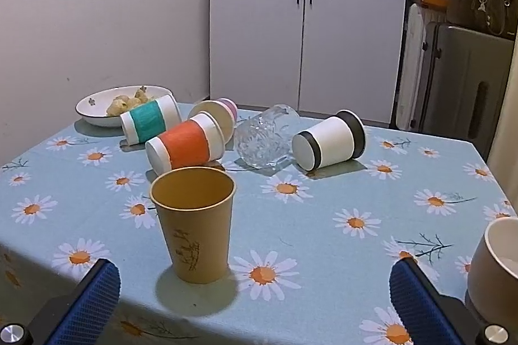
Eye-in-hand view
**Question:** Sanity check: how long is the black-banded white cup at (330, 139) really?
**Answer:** Around 11.2 centimeters.

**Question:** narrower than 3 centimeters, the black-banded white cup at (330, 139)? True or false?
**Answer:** False.

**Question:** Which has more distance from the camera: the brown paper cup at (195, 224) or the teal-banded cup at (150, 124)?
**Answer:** The teal-banded cup.

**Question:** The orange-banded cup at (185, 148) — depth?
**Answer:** Around 44.0 centimeters.

